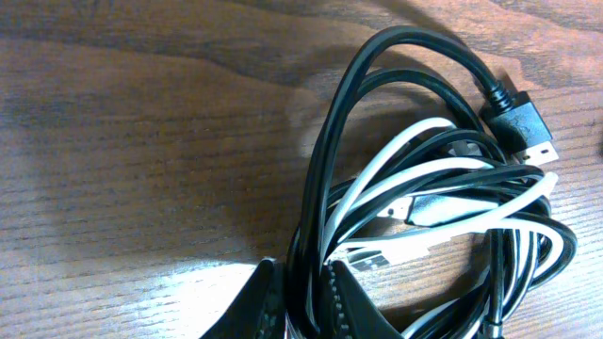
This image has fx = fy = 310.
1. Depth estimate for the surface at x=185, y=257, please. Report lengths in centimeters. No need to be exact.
I'd estimate 9 centimeters.
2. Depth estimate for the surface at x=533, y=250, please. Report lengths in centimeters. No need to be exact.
I'd say 11 centimeters.
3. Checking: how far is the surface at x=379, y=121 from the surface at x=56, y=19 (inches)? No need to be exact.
About 3 inches, straight-line.
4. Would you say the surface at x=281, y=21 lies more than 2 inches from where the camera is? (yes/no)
yes
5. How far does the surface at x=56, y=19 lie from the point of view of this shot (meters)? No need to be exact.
Looks like 0.07 meters.
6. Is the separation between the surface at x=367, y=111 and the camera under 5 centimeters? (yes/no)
no
